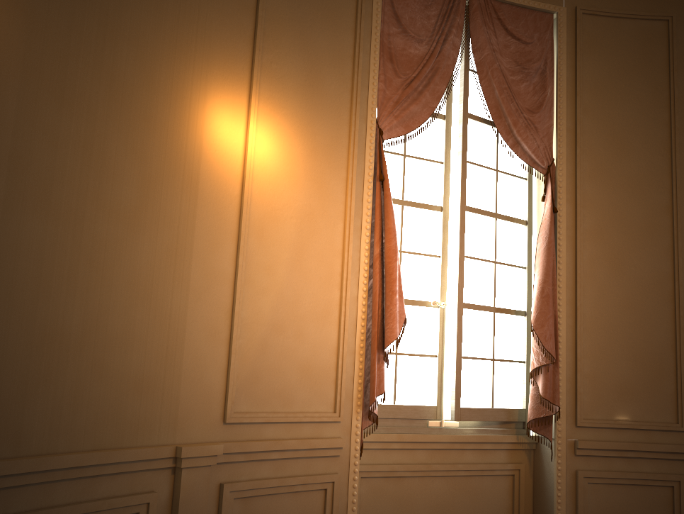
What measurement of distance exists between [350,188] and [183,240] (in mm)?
1078

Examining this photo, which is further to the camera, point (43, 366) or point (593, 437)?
point (593, 437)

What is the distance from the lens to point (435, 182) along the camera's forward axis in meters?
4.06

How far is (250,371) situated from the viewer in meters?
2.97

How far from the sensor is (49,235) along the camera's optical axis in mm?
2254

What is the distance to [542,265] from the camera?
3.88 m

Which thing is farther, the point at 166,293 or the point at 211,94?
the point at 211,94

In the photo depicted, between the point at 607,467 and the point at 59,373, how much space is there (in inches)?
125

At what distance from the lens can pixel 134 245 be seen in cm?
257

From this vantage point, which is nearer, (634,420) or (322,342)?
(322,342)

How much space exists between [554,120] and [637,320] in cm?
144

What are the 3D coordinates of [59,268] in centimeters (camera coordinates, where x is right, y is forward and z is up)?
(-101, 228, -4)

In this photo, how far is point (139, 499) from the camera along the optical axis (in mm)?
2465

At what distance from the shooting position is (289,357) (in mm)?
3137

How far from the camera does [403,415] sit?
3.70 m

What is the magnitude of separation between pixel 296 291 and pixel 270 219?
15.3 inches

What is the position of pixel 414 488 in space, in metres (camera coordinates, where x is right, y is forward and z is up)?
(0.43, 3.68, -1.38)

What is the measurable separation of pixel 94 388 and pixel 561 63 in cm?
352

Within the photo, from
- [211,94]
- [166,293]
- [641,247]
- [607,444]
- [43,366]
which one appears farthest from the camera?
[641,247]

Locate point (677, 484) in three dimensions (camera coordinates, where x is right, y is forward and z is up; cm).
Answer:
(207, 374, -140)

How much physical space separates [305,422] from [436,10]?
2.67 meters

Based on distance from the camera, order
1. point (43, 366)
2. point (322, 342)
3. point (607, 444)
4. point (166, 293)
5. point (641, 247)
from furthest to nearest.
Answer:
point (641, 247), point (607, 444), point (322, 342), point (166, 293), point (43, 366)

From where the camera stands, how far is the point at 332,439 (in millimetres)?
3178
